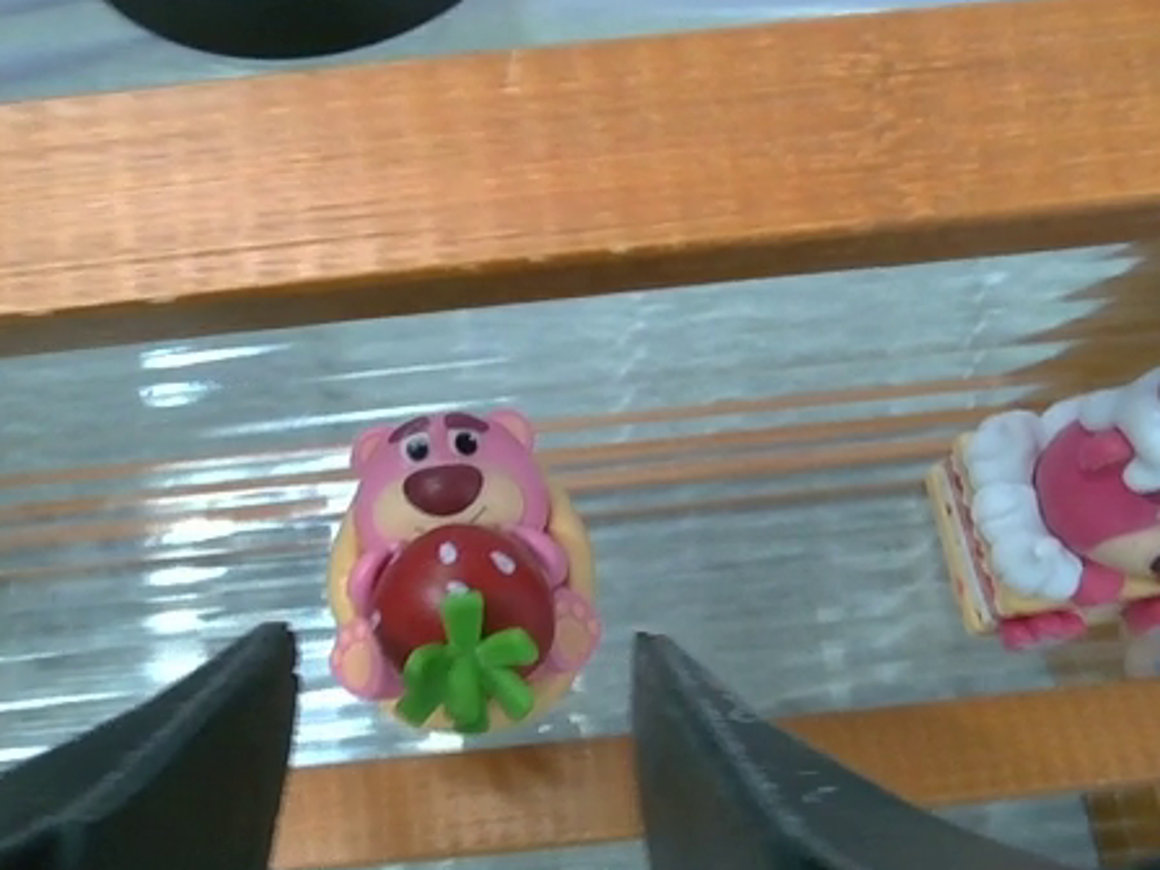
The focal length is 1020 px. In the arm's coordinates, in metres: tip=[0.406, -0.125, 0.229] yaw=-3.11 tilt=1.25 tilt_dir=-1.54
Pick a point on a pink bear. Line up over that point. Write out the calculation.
Pink bear: at (459, 565)
Going straight down, the gripper lands at: (465, 666)
Gap right in the picture: about -0.001 m
Gap up in the picture: about 0.016 m
Picture right, in the arm's axes = (cos(yaw), sin(yaw)) = (cos(-3.11), sin(-3.11)) = (-1.000, -0.032)
Picture up, in the arm's axes = (-sin(yaw), cos(yaw)) = (0.032, -1.000)
Move = gap right * picture right + gap up * picture up = -0.001 * (-1.000, -0.032) + 0.016 * (0.032, -1.000) = (0.002, -0.016) m
Goal = tip + move = (0.406, -0.125) + (0.002, -0.016) = (0.408, -0.141) m
Length of the move = sqrt(0.002^2 + (-0.016)^2) = 0.016 m
Lined up before the move (within 0.02 m)? 0.016 < 0.02, so yes
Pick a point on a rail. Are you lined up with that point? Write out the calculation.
Rail: at (715, 151)
Going straight down, the gripper lands at: (465, 666)
Gap right in the picture: about 0.022 m
Gap up in the picture: about 0.023 m
Picture right, in the arm's axes = (cos(yaw), sin(yaw)) = (cos(-3.11), sin(-3.11)) = (-1.000, -0.032)
Picture up, in the arm's axes = (-sin(yaw), cos(yaw)) = (0.032, -1.000)
Move = gap right * picture right + gap up * picture up = 0.022 * (-1.000, -0.032) + 0.023 * (0.032, -1.000) = (-0.021, -0.024) m
Goal = tip + move = (0.406, -0.125) + (-0.021, -0.024) = (0.385, -0.149) m
Length of the move = sqrt((-0.021)^2 + (-0.024)^2) = 0.032 m
Lined up (within 0.02 m)? 0.032 >= 0.02, so no
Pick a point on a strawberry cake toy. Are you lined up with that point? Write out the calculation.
Strawberry cake toy: at (1130, 488)
Going straight down, the gripper lands at: (465, 666)
Gap right in the picture: about 0.108 m
Gap up in the picture: about 0.031 m
Picture right, in the arm's axes = (cos(yaw), sin(yaw)) = (cos(-3.11), sin(-3.11)) = (-1.000, -0.032)
Picture up, in the arm's axes = (-sin(yaw), cos(yaw)) = (0.032, -1.000)
Move = gap right * picture right + gap up * picture up = 0.108 * (-1.000, -0.032) + 0.031 * (0.032, -1.000) = (-0.107, -0.034) m
Goal = tip + move = (0.406, -0.125) + (-0.107, -0.034) = (0.299, -0.159) m
Length of the move = sqrt((-0.107)^2 + (-0.034)^2) = 0.112 m
Lined up (within 0.02 m)? 0.112 >= 0.02, so no
